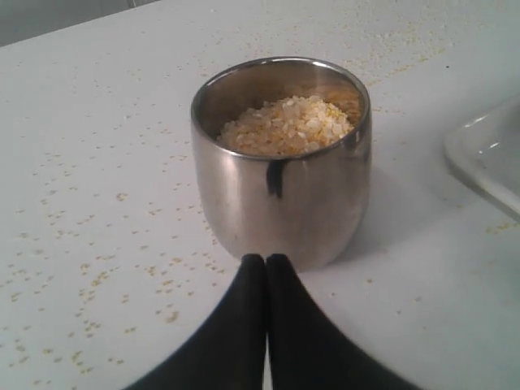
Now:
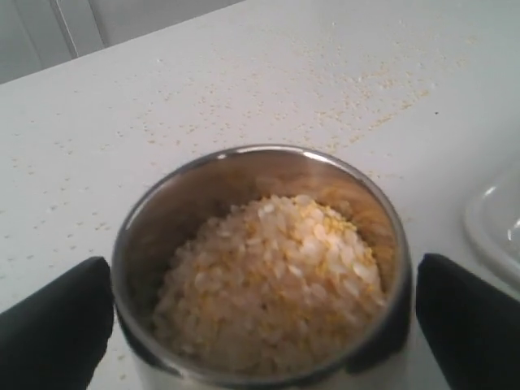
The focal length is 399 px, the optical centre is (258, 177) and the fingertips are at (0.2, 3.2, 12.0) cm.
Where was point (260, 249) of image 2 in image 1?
[280, 124]
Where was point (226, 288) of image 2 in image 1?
[256, 143]
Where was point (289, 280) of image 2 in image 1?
[297, 140]
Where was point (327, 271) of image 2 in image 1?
[321, 136]
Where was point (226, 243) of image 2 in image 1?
[258, 120]
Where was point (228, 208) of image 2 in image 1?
[262, 103]
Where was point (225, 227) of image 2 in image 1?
[259, 112]
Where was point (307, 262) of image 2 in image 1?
[310, 131]
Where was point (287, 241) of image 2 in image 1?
[299, 120]
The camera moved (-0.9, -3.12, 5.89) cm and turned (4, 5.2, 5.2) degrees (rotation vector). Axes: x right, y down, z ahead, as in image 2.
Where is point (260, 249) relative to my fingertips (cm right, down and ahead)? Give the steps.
Match in image 1: (280, 124)
Lens distortion: small
With the camera's turn undone = (280, 124) rotated by (-4, -5.2, -5.2) degrees = (240, 152)
Disparity in y = 152 - 249 = -97 px
Pixels from centre = 152 - 177 = -25 px
Depth = (focal length × move down - pixels from centre × move ahead) / disparity = (399 × (-3.12) - (-25) × 5.89) / (-97) = (-1244.88 - (-147.25)) / (-97) = -1097.63 / (-97) = 11.3 cm
Right of the camera = (x - centre x) × depth / focal length = (260 - 258) × 11.3 / 399 = 0.1 cm
Down from the camera = (y - centre y) × depth / focal length = (249 - 177) × 11.3 / 399 = 2.0 cm
Offset = (right, down, depth) - fingertips = (0.1, 2.0, 11.3) - (0.2, 3.2, 12.0) = (-0.1, -1.2, -0.7) cm
If I closed now, would that point be between the fingertips? maybe
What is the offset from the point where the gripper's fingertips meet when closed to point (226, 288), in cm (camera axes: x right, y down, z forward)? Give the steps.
Match in image 1: (256, 143)
Lens distortion: small
With the camera's turn undone = (256, 143) rotated by (-4, -5.2, -5.2) degrees = (218, 173)
Disparity in y = 173 - 288 = -115 px
Pixels from centre = 173 - 177 = -4 px
Depth = (focal length × move down - pixels from centre × move ahead) / disparity = (399 × (-3.12) - (-4) × 5.89) / (-115) = (-1244.88 - (-23.56)) / (-115) = -1221.32 / (-115) = 10.6 cm
Right of the camera = (x - centre x) × depth / focal length = (226 - 258) × 10.6 / 399 = -0.9 cm
Down from the camera = (y - centre y) × depth / focal length = (288 - 177) × 10.6 / 399 = 2.9 cm
Offset = (right, down, depth) - fingertips = (-0.9, 2.9, 10.6) - (0.2, 3.2, 12.0) = (-1.1, -0.3, -1.4) cm
If I closed now, would that point be between the fingertips? yes
